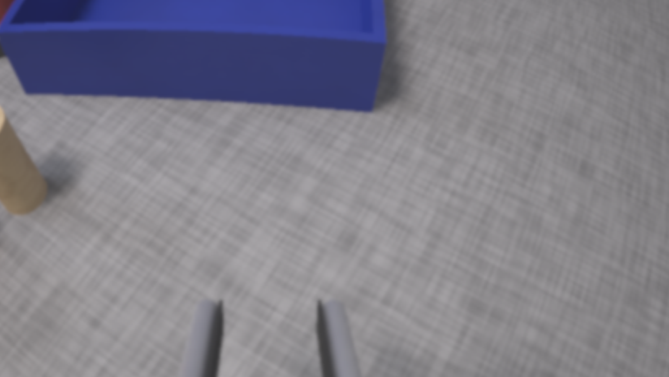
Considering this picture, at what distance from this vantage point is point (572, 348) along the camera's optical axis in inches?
8.64

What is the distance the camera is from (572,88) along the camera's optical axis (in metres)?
0.31

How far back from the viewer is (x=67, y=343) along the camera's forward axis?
0.655 ft

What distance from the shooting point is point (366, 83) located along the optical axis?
0.863ft

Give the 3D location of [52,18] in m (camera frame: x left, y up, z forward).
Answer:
(0.170, 0.105, 0.282)

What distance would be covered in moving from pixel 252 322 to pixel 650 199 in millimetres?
227

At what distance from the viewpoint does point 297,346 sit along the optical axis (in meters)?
0.21

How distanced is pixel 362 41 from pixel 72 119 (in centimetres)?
16.0

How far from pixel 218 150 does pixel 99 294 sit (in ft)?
0.30

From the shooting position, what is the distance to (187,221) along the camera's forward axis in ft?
0.78

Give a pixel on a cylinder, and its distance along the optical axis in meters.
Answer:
[0, 158], 0.196 meters

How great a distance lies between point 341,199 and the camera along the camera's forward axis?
0.25 meters

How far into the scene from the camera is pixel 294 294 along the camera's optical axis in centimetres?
22.3

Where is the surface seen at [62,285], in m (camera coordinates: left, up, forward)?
(0.121, -0.043, 0.214)
